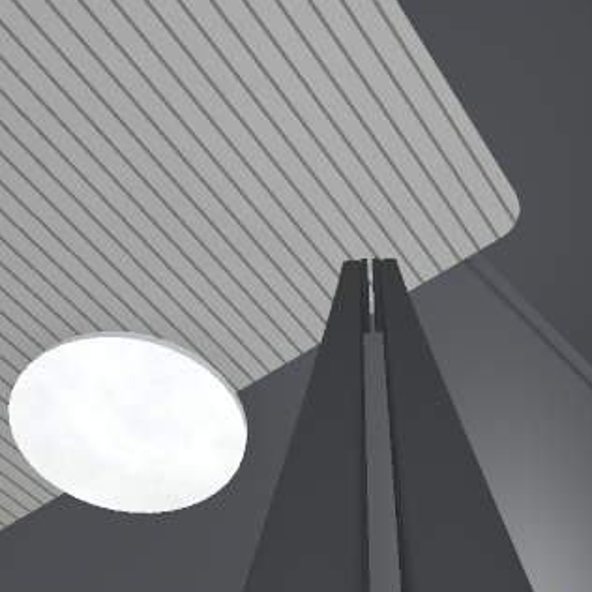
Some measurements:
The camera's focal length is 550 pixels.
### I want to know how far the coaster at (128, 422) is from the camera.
26.9 centimeters.

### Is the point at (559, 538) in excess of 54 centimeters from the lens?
No.

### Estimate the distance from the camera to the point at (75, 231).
22.3 centimeters.

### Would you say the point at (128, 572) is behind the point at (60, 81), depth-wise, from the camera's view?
Yes.

